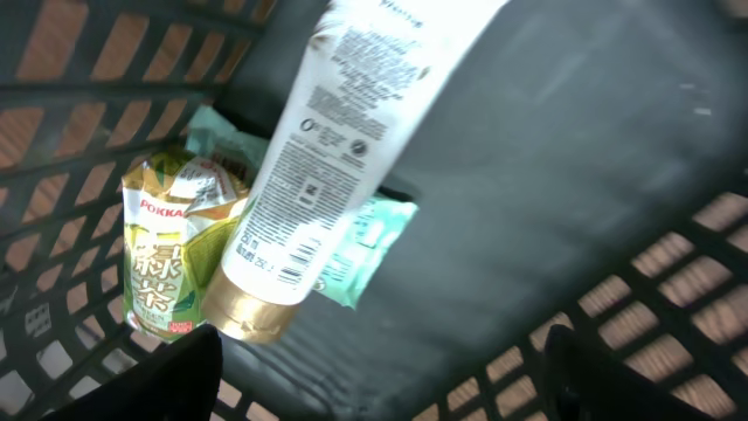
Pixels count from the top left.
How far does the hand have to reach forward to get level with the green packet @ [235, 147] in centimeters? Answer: 13.0 cm.
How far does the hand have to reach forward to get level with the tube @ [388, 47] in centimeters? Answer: 11.2 cm.
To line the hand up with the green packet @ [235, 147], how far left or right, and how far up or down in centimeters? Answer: Left by 7.6 cm, up by 1.3 cm.
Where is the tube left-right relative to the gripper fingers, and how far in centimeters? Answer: Right by 0.6 cm.
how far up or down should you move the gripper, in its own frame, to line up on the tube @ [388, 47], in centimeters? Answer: Up by 6.4 cm.
